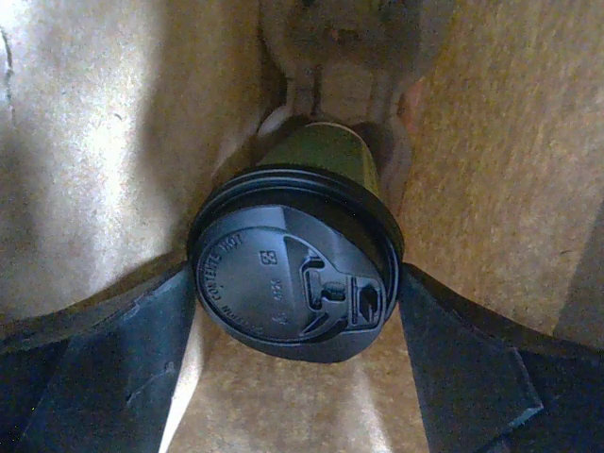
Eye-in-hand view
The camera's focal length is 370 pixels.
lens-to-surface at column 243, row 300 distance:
129 millimetres
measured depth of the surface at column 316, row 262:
119 millimetres
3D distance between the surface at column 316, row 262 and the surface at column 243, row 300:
31 millimetres
